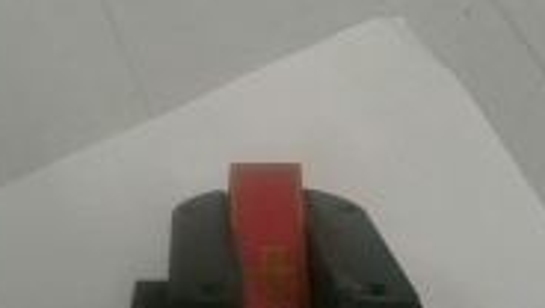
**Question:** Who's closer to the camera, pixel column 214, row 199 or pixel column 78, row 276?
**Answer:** Pixel column 214, row 199 sits closer.

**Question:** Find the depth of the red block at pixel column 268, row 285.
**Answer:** Close to 90 millimeters.

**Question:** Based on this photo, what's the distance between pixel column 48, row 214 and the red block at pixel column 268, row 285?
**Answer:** roughly 71 millimeters

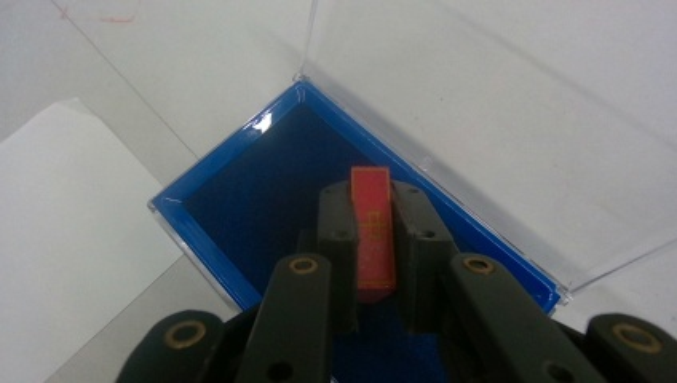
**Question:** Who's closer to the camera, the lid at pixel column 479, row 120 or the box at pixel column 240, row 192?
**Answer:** The box sits closer.

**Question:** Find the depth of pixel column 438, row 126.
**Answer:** Close to 163 millimeters.

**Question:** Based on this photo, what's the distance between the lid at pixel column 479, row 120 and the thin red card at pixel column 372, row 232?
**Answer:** roughly 102 millimeters

